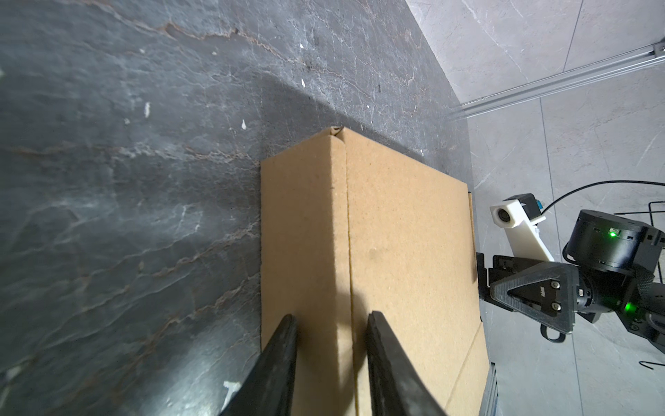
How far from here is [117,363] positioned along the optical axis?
75 mm

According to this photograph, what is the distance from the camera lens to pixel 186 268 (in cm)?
9.3

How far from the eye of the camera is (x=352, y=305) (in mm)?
87

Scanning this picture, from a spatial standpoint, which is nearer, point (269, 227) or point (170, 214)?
point (170, 214)

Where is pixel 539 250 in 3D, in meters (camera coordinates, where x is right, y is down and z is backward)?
(0.267, 0.064, -0.299)

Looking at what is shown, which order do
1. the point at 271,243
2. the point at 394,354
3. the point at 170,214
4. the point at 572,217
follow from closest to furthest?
the point at 394,354
the point at 170,214
the point at 271,243
the point at 572,217

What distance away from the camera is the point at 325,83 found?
17.5cm

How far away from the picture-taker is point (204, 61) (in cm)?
10.6

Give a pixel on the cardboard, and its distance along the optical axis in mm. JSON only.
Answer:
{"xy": [395, 234], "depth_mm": 124}

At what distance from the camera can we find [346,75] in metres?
0.20

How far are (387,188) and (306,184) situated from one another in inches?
1.85

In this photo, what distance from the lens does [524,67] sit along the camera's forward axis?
577mm

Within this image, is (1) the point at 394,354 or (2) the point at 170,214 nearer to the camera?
(1) the point at 394,354

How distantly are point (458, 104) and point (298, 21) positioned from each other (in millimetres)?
580

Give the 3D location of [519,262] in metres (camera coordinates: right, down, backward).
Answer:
(0.250, 0.081, -0.311)

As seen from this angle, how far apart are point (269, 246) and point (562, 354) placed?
2.938 feet

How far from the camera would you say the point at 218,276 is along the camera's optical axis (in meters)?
0.10

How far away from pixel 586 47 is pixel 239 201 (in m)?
0.81
